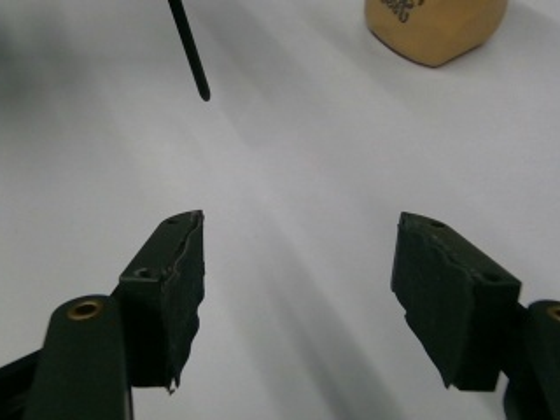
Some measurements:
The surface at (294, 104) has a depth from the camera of 9.2 inches.
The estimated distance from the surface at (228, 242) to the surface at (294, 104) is 3.9 inches.
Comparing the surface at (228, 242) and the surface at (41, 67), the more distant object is the surface at (41, 67).
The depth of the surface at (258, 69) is 10.0 inches.
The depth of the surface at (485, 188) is 7.5 inches.
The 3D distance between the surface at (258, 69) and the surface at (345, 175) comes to 4.1 inches.
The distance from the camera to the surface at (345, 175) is 8.0 inches.
